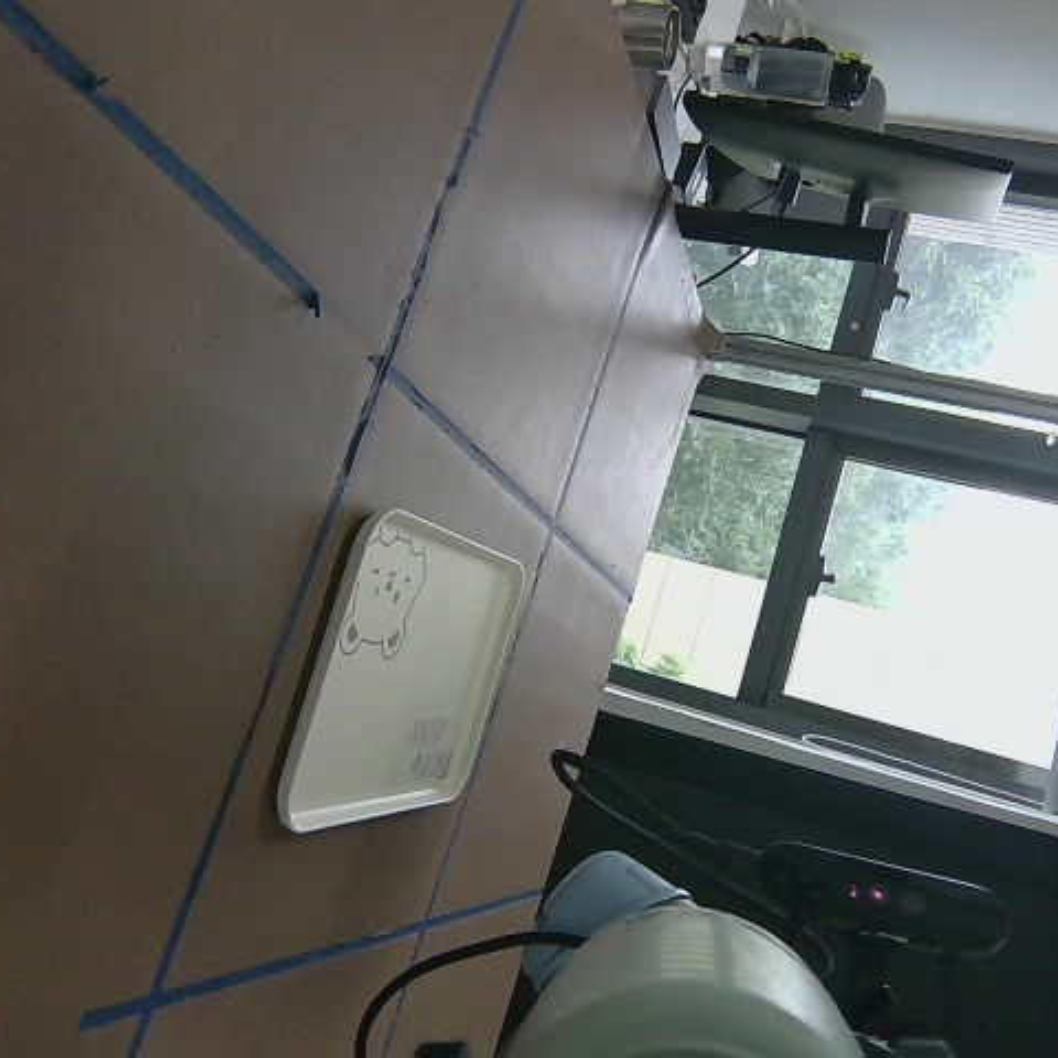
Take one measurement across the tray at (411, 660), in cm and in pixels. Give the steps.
Real span: about 22.2 cm
Edge pixels: (361, 819), (450, 532)
Span in the image = sqrt((450 - 361)^2 + (819 - 532)^2) = 300 px
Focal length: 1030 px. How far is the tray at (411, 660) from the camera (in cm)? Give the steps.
Depth = focal length * real span / span in the image = 1030 * 22.2 / 300 = 76.2 cm
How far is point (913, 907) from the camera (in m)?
0.385
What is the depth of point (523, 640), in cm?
103.0
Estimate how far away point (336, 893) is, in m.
0.758
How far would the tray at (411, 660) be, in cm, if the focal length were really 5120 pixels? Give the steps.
Depth = focal length * real span / span in the image = 5120 * 22.2 / 300 = 378.9 cm
